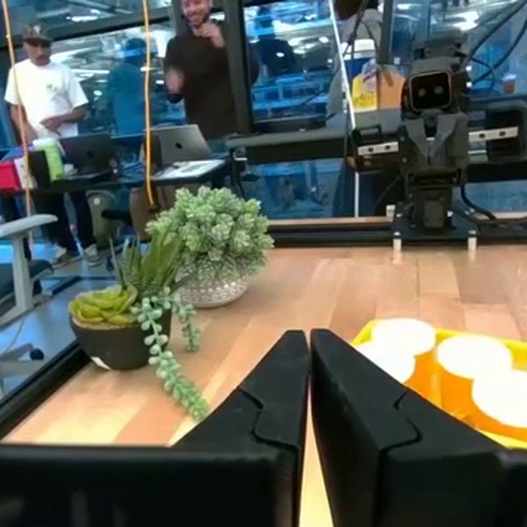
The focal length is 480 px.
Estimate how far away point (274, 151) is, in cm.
116.3
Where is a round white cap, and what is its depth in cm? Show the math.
Pixel: (409, 334)
Edge pixels: (377, 323), (435, 343)
Size in the image = sqrt((435 - 377)^2 + (343 - 323)^2) = 61 px
Physical size ≈ 4.5 cm
Distance from the camera = focal length * physical size / size in the image = 480 * 4.5 / 61 = 35.4 cm
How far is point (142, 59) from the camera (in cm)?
316.2
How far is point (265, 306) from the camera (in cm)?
58.3
